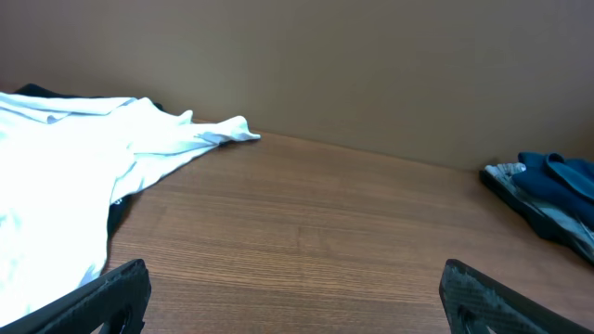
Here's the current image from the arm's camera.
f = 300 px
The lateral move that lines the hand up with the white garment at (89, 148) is 26.7 centimeters left.
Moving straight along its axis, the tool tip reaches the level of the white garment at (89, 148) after 28.4 centimeters.
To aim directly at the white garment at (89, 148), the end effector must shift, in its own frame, down.
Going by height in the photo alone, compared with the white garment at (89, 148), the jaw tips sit lower.
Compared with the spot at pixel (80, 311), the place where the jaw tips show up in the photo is higher.
